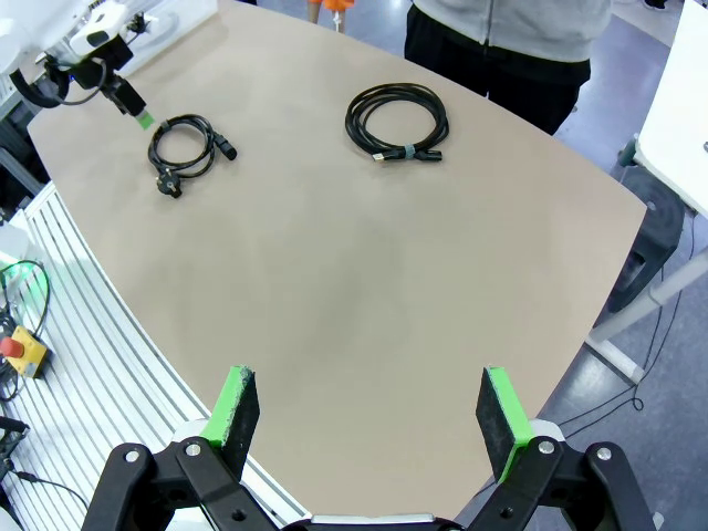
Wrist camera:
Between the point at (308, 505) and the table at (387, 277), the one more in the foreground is the point at (308, 505).
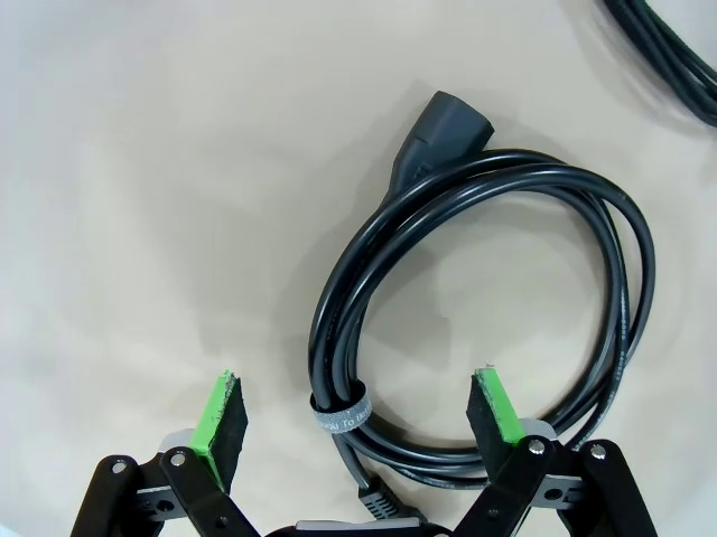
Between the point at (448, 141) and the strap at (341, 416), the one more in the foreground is the point at (448, 141).
